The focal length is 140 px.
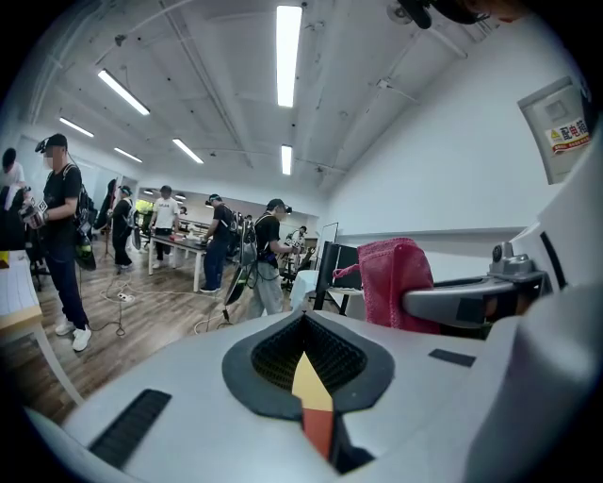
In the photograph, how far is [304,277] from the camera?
69.58 inches

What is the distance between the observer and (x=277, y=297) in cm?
141.3

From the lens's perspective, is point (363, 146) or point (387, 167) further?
point (363, 146)

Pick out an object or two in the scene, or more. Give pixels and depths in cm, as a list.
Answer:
- cloth [398,279]: 12.8 cm

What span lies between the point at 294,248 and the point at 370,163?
1973 mm

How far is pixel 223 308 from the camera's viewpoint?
177.4cm

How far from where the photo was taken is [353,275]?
1.536m

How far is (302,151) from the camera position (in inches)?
119.44

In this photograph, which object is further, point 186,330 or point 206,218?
point 206,218

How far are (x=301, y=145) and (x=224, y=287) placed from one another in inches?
133.60

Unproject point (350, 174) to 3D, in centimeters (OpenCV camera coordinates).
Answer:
(112.2, -149.3, 303.9)

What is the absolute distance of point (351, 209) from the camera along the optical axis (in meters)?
2.652

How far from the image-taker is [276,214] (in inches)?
61.13

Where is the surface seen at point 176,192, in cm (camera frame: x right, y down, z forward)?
(-484.2, -176.5, 433.0)

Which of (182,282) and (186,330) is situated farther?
(182,282)

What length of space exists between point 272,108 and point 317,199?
300.8cm

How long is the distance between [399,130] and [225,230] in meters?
2.944

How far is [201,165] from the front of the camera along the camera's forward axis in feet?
13.507
